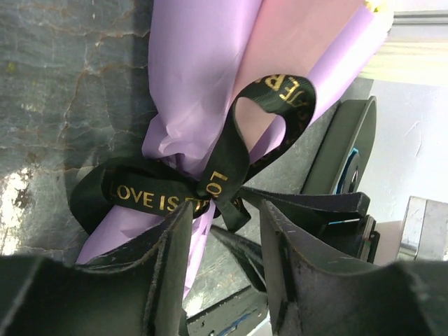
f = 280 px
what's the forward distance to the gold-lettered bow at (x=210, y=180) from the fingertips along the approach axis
22 mm forward.
